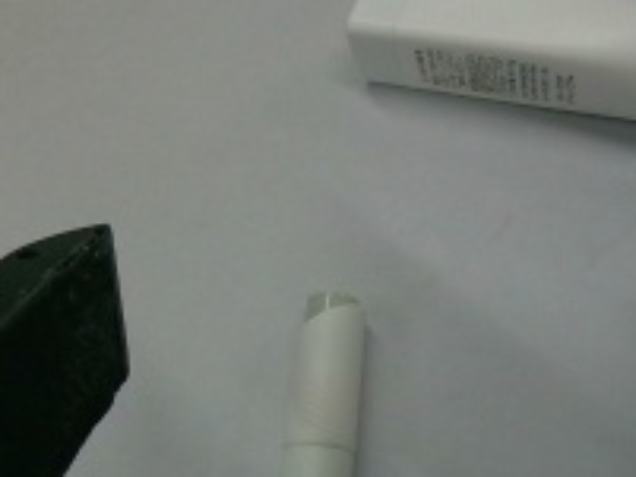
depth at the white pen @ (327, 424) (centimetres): 12.2
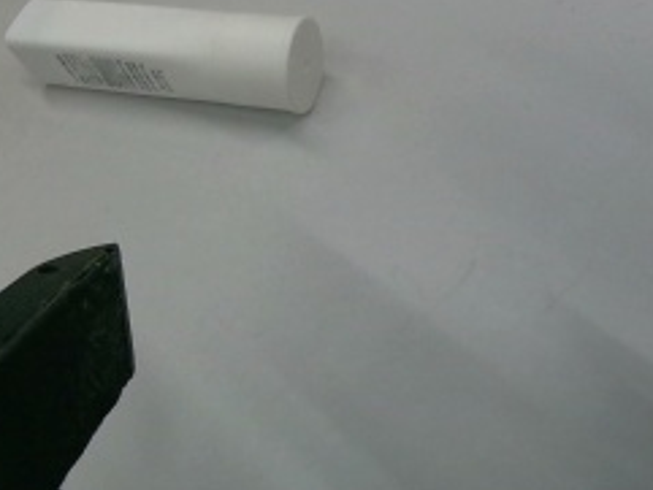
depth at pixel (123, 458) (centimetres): 12.8
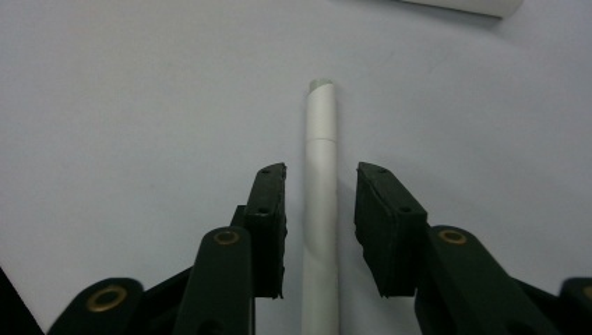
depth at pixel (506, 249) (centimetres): 11.3
